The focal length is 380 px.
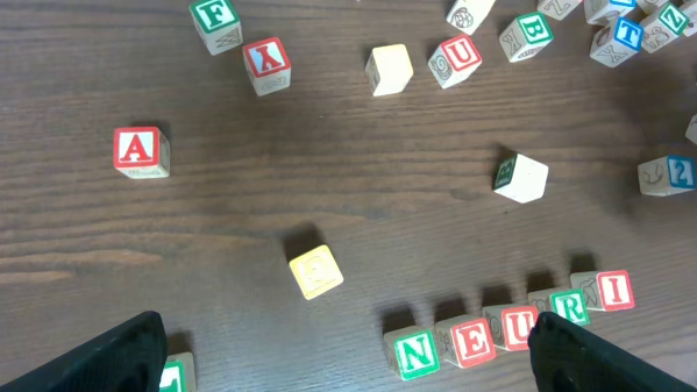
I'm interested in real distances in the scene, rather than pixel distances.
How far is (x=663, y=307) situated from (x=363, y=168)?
1.008ft

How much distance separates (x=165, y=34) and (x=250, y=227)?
0.182 m

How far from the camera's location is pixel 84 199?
0.280 m

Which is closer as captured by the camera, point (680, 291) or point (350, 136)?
point (350, 136)

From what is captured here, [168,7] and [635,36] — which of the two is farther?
[635,36]

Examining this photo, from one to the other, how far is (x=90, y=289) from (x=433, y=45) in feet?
1.160

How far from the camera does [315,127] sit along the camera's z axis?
1.065 feet

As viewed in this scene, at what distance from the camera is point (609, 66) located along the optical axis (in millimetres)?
395

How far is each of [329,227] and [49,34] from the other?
276 mm

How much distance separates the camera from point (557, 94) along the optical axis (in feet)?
1.236

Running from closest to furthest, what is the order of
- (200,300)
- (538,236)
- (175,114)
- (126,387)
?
(126,387), (200,300), (175,114), (538,236)

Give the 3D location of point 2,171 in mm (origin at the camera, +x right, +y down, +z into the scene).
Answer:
(-255, -18, 274)

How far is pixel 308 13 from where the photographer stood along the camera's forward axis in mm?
347

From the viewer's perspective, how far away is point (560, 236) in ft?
1.127

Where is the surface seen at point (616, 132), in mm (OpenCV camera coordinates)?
(269, -64, 380)

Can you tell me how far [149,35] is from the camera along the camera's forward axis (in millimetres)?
316

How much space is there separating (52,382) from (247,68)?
0.897 feet

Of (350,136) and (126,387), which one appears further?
(350,136)

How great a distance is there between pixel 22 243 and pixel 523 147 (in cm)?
41.6

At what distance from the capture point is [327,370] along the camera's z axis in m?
0.285

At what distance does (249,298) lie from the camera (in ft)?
0.938

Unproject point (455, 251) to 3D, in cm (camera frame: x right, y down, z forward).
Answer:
(9.1, 4.8, 32.3)

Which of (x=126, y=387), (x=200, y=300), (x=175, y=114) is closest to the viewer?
(x=126, y=387)
